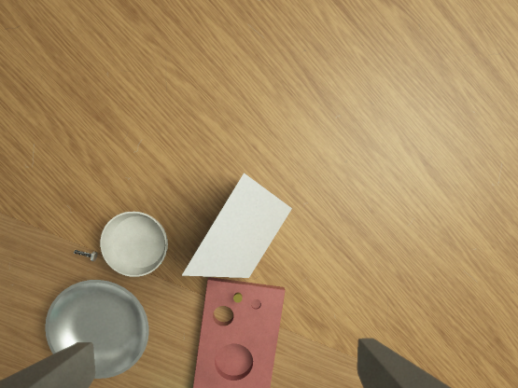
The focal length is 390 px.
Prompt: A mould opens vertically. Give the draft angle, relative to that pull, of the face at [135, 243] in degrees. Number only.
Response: 90

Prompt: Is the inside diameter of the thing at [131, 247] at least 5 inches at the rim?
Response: No.

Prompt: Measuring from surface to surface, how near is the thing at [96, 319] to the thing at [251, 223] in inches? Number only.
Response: 3

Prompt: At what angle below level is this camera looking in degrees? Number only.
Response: 88

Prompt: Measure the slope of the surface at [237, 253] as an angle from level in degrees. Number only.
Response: 66

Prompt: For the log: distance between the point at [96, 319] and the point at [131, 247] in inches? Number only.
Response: 3

